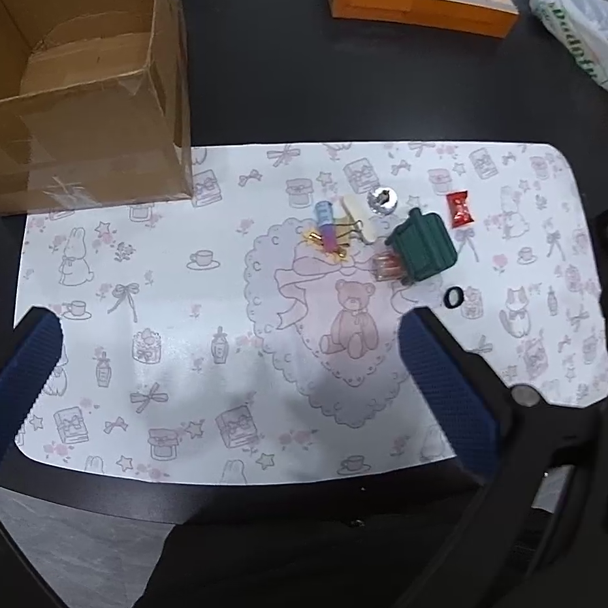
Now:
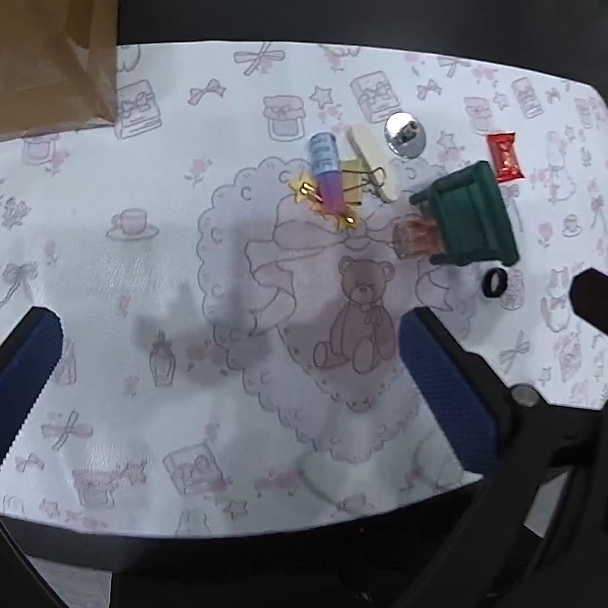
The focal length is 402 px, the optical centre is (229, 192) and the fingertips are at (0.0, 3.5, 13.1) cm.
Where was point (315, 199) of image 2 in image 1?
[319, 243]
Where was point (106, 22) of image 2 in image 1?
[187, 132]
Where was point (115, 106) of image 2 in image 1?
[192, 187]
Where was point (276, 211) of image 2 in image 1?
[294, 251]
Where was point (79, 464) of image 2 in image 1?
[154, 423]
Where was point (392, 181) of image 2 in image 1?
[370, 230]
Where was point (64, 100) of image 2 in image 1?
[163, 182]
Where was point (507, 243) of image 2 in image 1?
[450, 267]
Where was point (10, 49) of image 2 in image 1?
[140, 151]
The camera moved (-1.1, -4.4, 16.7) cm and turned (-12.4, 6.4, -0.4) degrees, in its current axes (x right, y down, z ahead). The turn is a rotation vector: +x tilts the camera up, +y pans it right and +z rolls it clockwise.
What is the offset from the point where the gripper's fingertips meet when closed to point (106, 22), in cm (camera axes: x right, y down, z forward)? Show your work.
Same point in image 1: (187, 132)
Lens distortion: too large to triangulate
Depth ~ 26.0 cm
Right of the camera ~ -8.8 cm
Down from the camera ~ -12.2 cm
Offset = (right, down, depth) - fingertips = (-8.8, -12.2, 26.0) - (0.0, 3.5, 13.1) = (-8.8, -15.7, 12.9) cm
Would closing now pinch that exact spot? no
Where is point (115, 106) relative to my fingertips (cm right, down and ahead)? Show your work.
Same point in image 1: (192, 187)
Lens distortion: too large to triangulate
Depth ~ 28.7 cm
Right of the camera ~ -8.5 cm
Down from the camera ~ -6.4 cm
Offset = (right, down, depth) - fingertips = (-8.5, -6.4, 28.7) - (0.0, 3.5, 13.1) = (-8.5, -9.9, 15.6) cm
Would closing now pinch that exact spot? no
